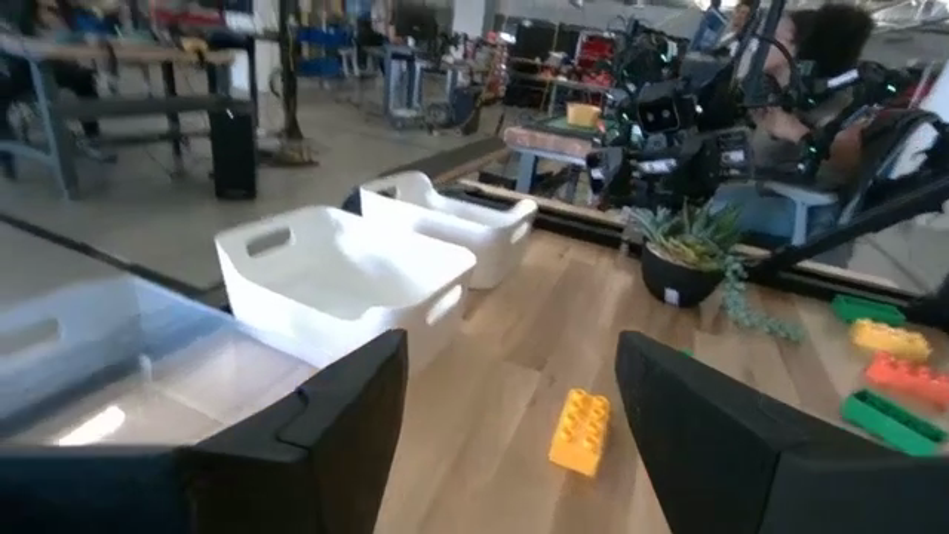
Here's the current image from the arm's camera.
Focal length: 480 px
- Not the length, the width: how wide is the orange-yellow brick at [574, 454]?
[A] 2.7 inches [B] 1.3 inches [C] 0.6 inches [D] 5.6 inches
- [B]
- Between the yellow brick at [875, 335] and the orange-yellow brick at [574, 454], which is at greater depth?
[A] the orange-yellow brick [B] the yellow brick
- [B]
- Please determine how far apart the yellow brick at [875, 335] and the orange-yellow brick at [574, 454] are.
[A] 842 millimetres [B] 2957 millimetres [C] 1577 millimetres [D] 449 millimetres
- [D]
